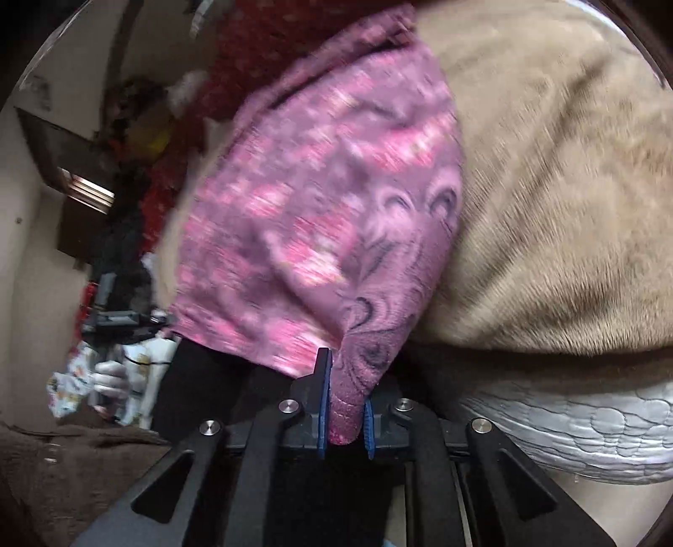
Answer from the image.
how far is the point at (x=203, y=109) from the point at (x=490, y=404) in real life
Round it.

1.01 m

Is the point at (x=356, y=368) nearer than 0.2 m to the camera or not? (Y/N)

Y

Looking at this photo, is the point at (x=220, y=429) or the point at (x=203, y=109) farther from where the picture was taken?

the point at (x=203, y=109)

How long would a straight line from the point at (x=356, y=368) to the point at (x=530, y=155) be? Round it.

0.13 m

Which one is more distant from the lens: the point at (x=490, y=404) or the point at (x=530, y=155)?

the point at (x=490, y=404)

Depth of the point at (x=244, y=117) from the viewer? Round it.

0.34 m

